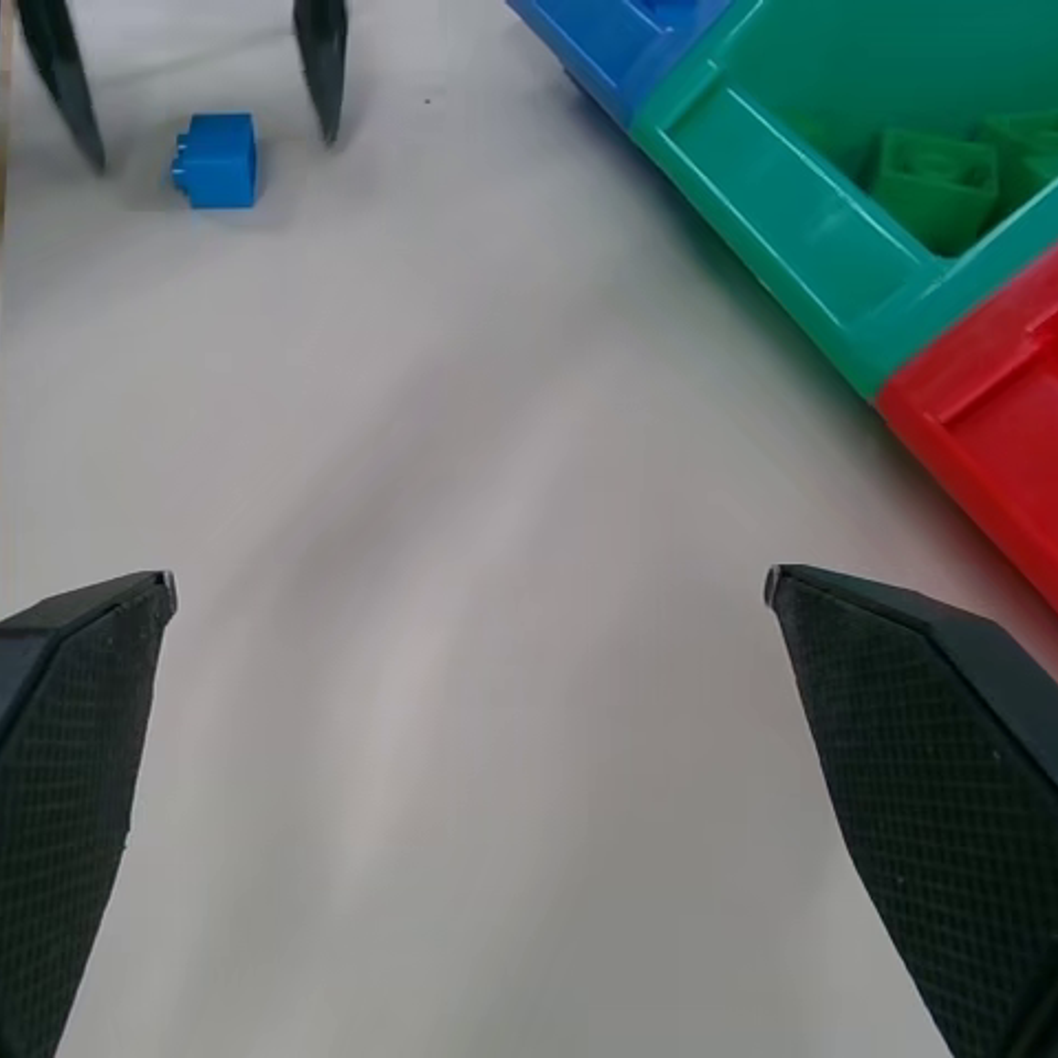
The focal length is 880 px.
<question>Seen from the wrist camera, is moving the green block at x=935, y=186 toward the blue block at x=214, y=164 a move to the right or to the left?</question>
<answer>left</answer>
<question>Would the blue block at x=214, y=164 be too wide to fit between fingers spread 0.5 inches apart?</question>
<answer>yes</answer>
